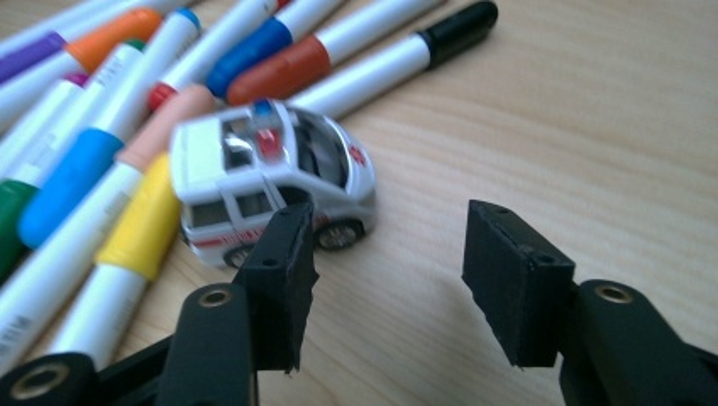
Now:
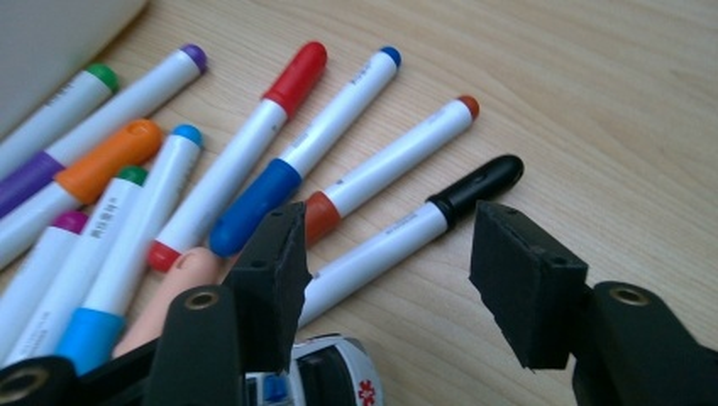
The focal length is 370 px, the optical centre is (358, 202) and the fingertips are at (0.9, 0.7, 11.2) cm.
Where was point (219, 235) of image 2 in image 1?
[215, 77]
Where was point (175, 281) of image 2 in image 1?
[174, 110]
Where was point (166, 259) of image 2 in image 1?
[167, 95]
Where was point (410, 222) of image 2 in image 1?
[396, 50]
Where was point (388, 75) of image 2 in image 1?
out of view
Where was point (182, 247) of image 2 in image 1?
[181, 86]
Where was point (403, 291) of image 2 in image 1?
[393, 117]
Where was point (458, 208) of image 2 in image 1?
[439, 40]
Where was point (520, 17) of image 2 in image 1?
out of view
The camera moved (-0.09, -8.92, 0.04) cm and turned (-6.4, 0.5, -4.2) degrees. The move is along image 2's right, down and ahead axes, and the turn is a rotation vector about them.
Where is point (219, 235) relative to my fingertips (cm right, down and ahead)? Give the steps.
Match in image 1: (215, 77)
Lens distortion: small
Without the rotation = (215, 77) rotated by (6.4, -0.5, 4.2) degrees = (216, 17)
Disparity in y = 17 − 235 = -218 px
Pixels from centre = 17 − 202 = -185 px
Depth = (focal length × move down − pixels from centre × move ahead) ÷ disparity = (370 × (-8.92) − (-185) × 0.04) ÷ (-218) = (-3300.4 − (-7.4)) ÷ (-218) = -3293 ÷ (-218) = 15.1 cm
Right of the camera = (x − centre x) × depth ÷ focal length = (219 − 358) × 15.1 ÷ 370 = -5.7 cm
Down from the camera = (y − centre y) × depth ÷ focal length = (235 − 202) × 15.1 ÷ 370 = 1.3 cm
From the fingertips = (right, down, depth) − fingertips = (-5.7, 1.3, 15.1) − (0.9, 0.7, 11.2) = (-6.6, 0.6, 3.9) cm
If I closed now, would that point be between the fingertips? no
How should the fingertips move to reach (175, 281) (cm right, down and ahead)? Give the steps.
Match in image 1: (174, 110)
Lens distortion: small
Without the rotation = (174, 110) rotated by (6.4, -0.5, 4.2) degrees = (172, 50)
Disparity in y = 50 − 281 = -231 px
Pixels from centre = 50 − 202 = -152 px
Depth = (focal length × move down − pixels from centre × move ahead) ÷ disparity = (370 × (-8.92) − (-152) × 0.04) ÷ (-231) = (-3300.4 − (-6.08)) ÷ (-231) = -3294.32 ÷ (-231) = 14.3 cm
Right of the camera = (x − centre x) × depth ÷ focal length = (175 − 358) × 14.3 ÷ 370 = -7.1 cm
Down from the camera = (y − centre y) × depth ÷ focal length = (281 − 202) × 14.3 ÷ 370 = 3.1 cm
From the fingertips = (right, down, depth) − fingertips = (-7.1, 3.1, 14.3) − (0.9, 0.7, 11.2) = (-8.0, 2.4, 3.1) cm
If I closed now, would that point be between the fingertips? no
